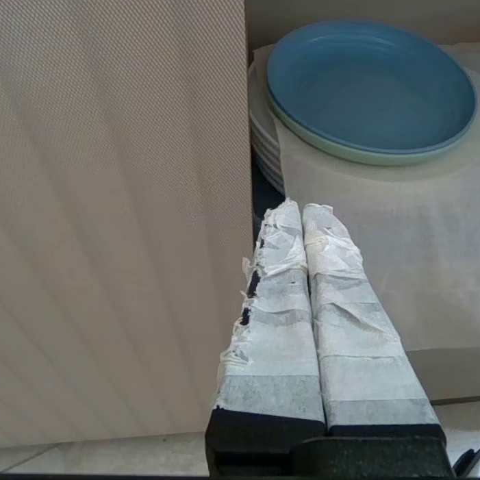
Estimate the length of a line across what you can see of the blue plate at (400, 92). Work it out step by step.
True size ≈ 19.2 cm
Endpoints: (268, 64), (475, 109)
Size in the image = √((475 - 268)² + (109 - 64)²) = 212 px
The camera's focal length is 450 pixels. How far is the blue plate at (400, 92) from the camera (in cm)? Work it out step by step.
Depth = focal length · true size / size in the image = 450 · 19.2 / 212 = 40.8 cm
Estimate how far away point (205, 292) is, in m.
0.371
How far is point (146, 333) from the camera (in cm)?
41.2
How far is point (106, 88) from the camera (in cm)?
22.4
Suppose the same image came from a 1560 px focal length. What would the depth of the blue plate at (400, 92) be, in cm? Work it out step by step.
Depth = focal length · true size / size in the image = 1560 · 19.2 / 212 = 141.3 cm
